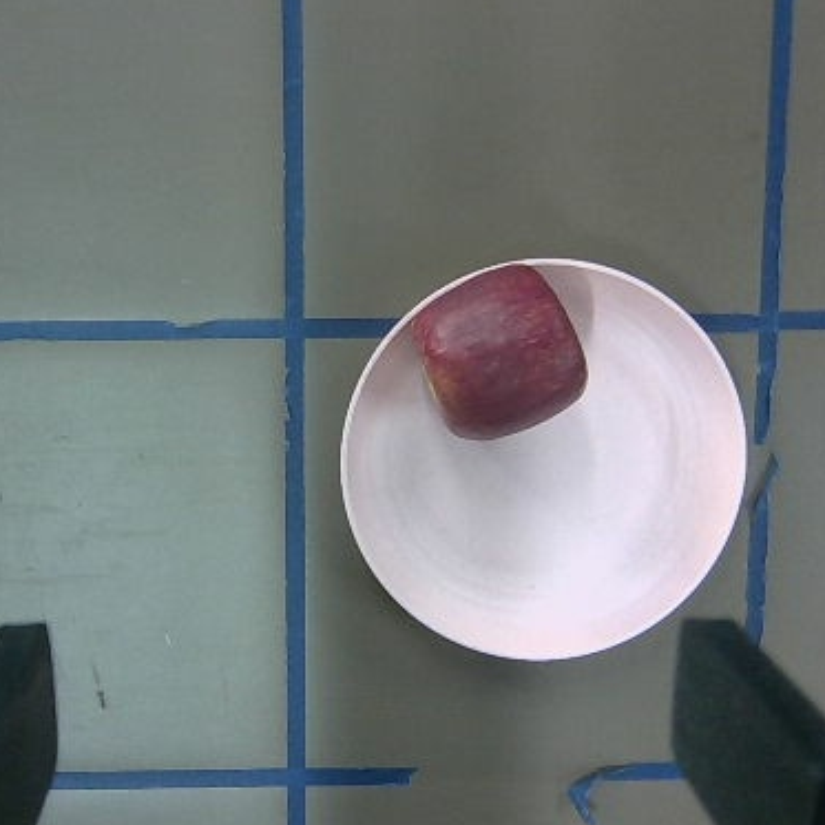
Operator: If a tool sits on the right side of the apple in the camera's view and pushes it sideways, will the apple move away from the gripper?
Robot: no
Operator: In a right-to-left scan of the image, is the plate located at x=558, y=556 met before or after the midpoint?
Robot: before
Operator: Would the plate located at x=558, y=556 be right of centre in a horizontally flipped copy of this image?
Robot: no
